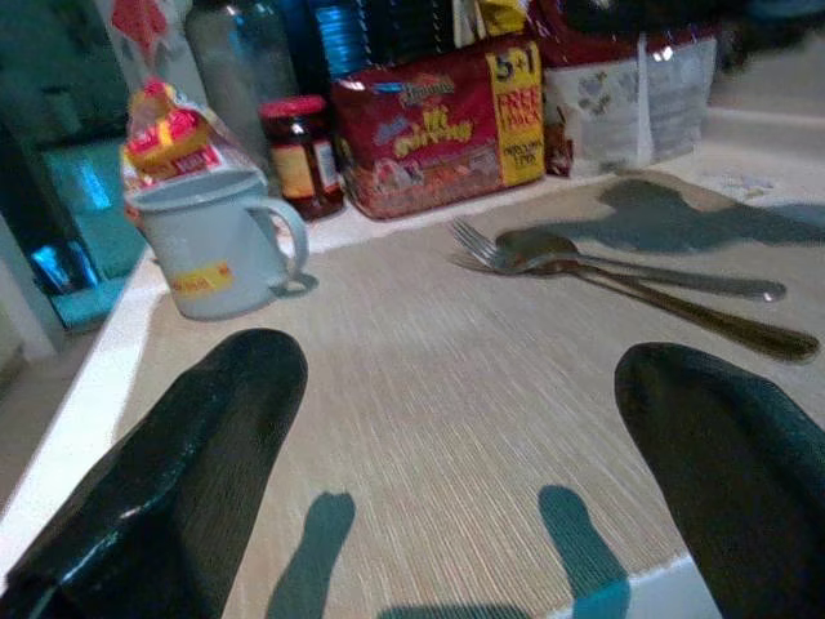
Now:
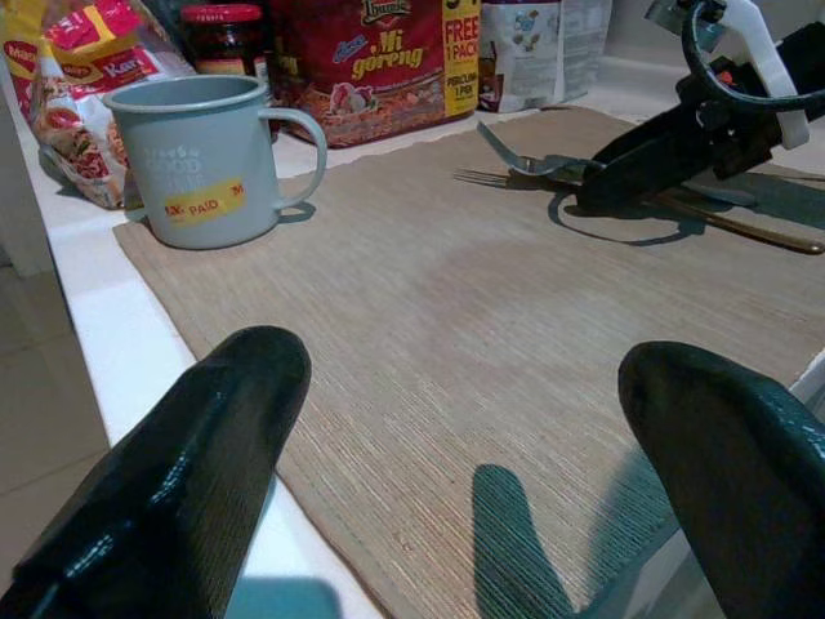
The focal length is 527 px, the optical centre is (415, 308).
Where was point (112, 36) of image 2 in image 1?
[171, 143]
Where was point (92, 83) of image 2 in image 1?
[165, 178]
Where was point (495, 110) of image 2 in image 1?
[566, 175]
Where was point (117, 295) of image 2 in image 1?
[119, 357]
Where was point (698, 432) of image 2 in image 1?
on the gripper
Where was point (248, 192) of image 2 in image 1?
[235, 272]
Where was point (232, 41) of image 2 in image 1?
[299, 130]
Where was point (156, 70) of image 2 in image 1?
[219, 163]
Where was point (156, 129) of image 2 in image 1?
[154, 222]
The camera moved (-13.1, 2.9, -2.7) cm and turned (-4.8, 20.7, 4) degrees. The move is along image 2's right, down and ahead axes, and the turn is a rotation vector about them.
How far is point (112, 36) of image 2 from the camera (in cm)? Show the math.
Same point in image 1: (171, 143)
Lens distortion: small
Corrected for the turn = (171, 143) rotated by (4.8, -20.7, -4) degrees = (-157, 65)
Disparity in x = -157 − 112 = -269 px
Pixels from centre = -157 − 415 = -572 px
Depth = (focal length × move right − pixels from centre × move ahead) / disparity = (527 × (-13.1) − (-572) × (-2.7)) / (-269) = (-6903.7 − 1544.4) / (-269) = -8448.1 / (-269) = 31.4 cm
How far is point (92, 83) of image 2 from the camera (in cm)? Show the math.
Same point in image 1: (165, 178)
Lens distortion: small
Corrected for the turn = (165, 178) rotated by (4.8, -20.7, -4) degrees = (-161, 113)
Disparity in x = -161 − 92 = -253 px
Pixels from centre = -161 − 415 = -576 px
Depth = (focal length × move right − pixels from centre × move ahead) / disparity = (527 × (-13.1) − (-576) × (-2.7)) / (-253) = (-6903.7 − 1555.2) / (-253) = -8458.9 / (-253) = 33.4 cm
